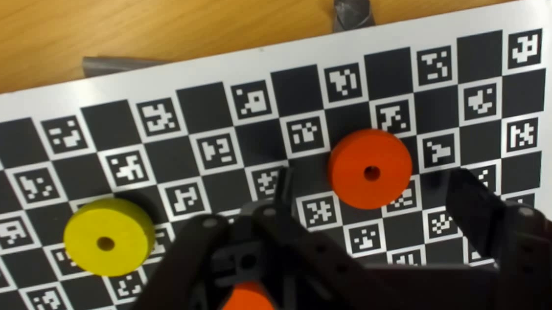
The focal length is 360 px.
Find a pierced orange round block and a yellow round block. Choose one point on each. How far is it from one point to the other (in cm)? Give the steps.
Pierced orange round block: pixel (354, 163), depth: about 15.5 cm
Yellow round block: pixel (113, 222), depth: about 15.5 cm
Gap in the image plane: about 10.7 cm
Depth gap = 15.5 - 15.5 = 0.0 cm
Straight-line distance = sqrt(gap in the image plane^2 + depth gap^2) = sqrt(10.7^2 + 0.0^2) = 10.7 cm
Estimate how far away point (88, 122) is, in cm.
15.1
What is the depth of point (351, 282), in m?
0.08
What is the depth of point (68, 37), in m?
0.16
